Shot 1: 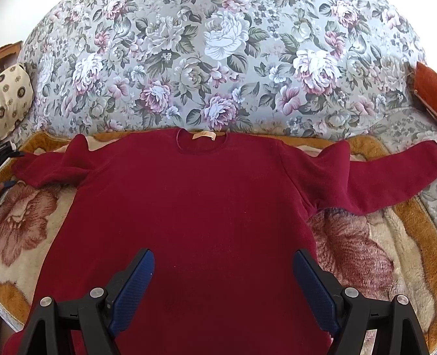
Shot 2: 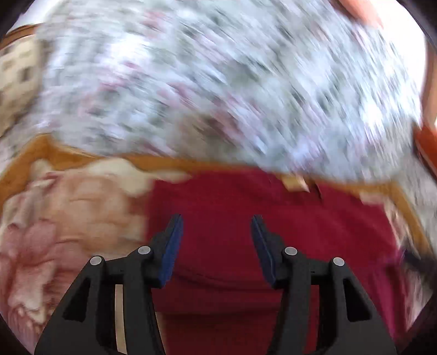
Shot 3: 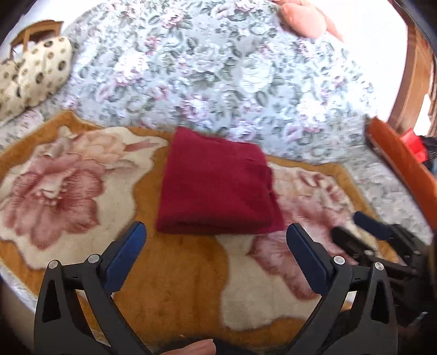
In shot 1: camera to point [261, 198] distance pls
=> Roughly 26.1 cm from the viewpoint.
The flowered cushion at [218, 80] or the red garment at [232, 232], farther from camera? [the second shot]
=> The flowered cushion, it's more distant.
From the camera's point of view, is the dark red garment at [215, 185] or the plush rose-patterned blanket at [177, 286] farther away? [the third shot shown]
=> I think the dark red garment.
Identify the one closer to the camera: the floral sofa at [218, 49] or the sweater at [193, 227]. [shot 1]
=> The sweater is closest.
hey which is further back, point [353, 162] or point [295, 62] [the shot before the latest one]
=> Looks like point [353, 162].
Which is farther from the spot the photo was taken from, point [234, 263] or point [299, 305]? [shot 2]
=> My answer is point [234, 263].
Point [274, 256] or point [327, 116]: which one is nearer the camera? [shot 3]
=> Point [274, 256] is nearer the lens.
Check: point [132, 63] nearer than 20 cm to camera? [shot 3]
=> No.
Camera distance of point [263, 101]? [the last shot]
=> Somewhere near 45.3 cm.
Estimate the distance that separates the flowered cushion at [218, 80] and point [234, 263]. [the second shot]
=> approx 27.5 cm
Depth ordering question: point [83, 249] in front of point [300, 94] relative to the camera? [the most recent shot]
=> Yes.
